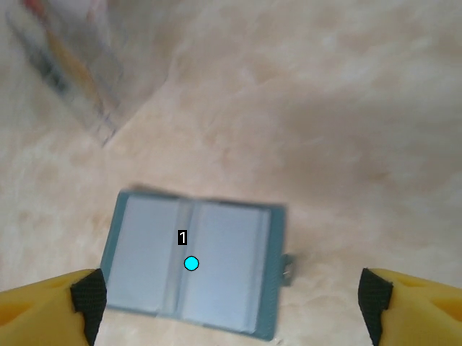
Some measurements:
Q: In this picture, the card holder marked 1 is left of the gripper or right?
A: Left, I think.
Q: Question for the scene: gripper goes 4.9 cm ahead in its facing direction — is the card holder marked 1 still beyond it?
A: yep
